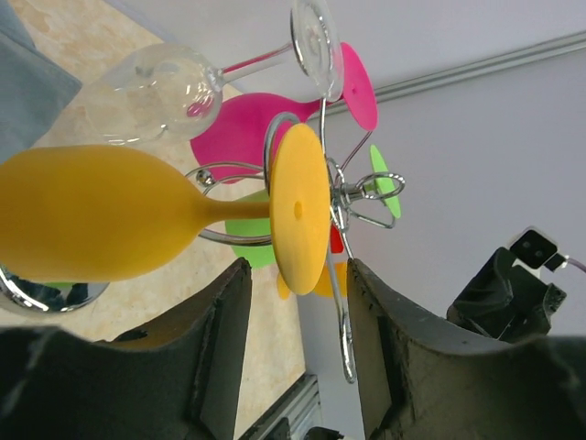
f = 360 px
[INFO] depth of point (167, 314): 9cm
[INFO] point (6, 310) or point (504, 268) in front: Point (6, 310)
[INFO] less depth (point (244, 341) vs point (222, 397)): Point (222, 397)
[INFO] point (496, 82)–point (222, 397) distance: 98cm
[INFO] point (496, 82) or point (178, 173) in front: Point (178, 173)
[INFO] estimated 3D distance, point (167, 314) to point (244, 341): 5cm
